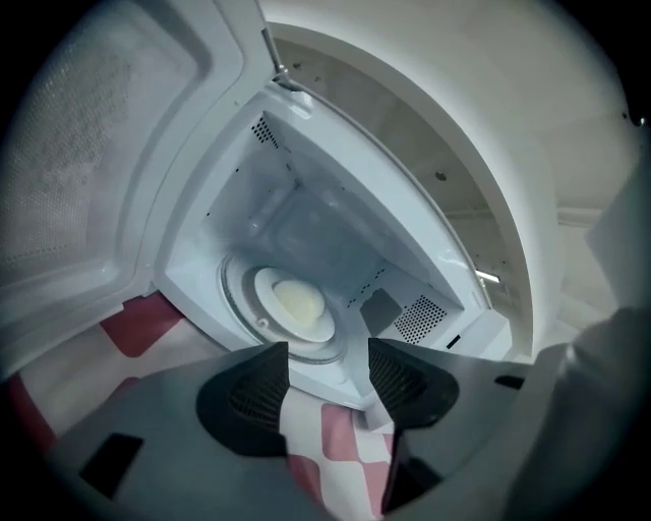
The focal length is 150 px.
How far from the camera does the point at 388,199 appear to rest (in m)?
0.108

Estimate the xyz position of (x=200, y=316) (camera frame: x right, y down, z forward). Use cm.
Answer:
(-12.8, 5.4, 12.5)

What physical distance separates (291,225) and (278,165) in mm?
173

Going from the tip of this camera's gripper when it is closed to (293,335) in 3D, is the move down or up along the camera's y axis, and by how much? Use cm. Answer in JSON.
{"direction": "down", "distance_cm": 3.6}

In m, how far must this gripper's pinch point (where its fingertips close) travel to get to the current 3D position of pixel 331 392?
0.121

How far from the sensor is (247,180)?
0.595 ft

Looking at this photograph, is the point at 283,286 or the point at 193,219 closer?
the point at 193,219

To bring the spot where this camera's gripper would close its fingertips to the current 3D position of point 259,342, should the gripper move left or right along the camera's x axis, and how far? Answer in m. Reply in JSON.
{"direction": "left", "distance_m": 0.079}

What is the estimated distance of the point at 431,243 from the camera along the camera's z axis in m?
0.118

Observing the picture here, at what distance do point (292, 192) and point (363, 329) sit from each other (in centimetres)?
31.9

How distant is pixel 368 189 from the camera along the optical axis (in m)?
0.106

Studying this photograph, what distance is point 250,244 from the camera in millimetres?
307

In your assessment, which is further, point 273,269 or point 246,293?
point 273,269

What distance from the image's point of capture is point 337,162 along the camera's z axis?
10.0 centimetres

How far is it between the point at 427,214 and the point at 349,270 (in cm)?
28.3

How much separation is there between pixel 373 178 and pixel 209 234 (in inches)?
8.01

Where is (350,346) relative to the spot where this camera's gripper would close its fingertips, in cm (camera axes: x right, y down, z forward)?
(3.2, 9.2, 13.9)

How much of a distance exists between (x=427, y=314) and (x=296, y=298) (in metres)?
0.186

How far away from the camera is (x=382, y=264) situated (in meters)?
0.369

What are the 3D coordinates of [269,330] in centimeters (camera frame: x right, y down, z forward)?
(-6.9, 7.8, 16.6)

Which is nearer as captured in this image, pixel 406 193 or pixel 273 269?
pixel 406 193

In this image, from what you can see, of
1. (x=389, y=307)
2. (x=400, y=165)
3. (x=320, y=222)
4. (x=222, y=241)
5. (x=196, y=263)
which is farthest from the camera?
(x=320, y=222)

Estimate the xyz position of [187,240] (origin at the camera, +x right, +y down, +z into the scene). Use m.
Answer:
(-0.140, -0.023, 0.121)

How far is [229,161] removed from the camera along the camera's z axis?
10.0cm

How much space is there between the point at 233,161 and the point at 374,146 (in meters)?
0.116

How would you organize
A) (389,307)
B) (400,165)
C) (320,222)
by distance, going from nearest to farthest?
(400,165), (389,307), (320,222)

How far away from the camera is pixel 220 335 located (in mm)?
131
